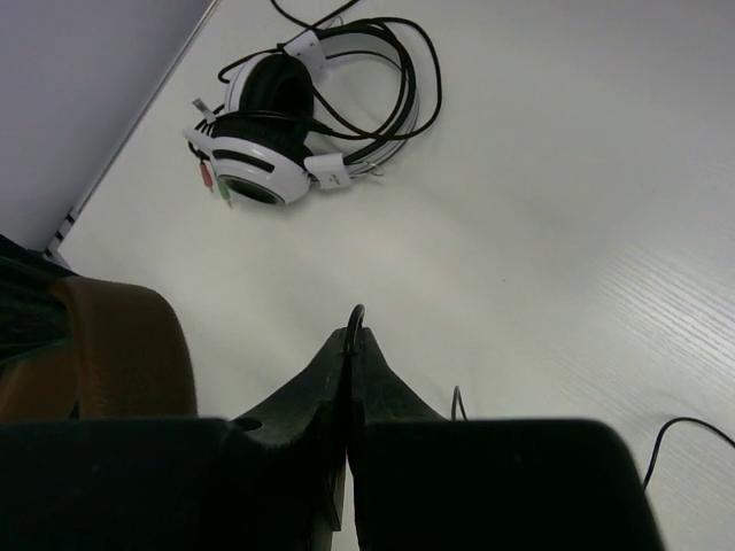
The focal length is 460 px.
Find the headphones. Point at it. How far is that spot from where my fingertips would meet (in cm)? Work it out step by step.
Where the fingertips would meet: pixel (353, 337), depth: about 14.9 cm
Headphones: pixel (250, 138), depth: about 38.7 cm
Forward = object depth - fingertip depth = 38.7 - 14.9 = 23.8 cm
Right of the fingertips: about -9.6 cm
Down from the fingertips: about -13.9 cm
Distance = sqrt(forward^2 + right^2 + down^2) = sqrt(23.8^2 + (-9.6)^2 + (-13.9)^2) = 29.2 cm
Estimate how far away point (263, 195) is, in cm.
43.1
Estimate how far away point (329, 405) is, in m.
0.083
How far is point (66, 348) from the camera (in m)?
0.200
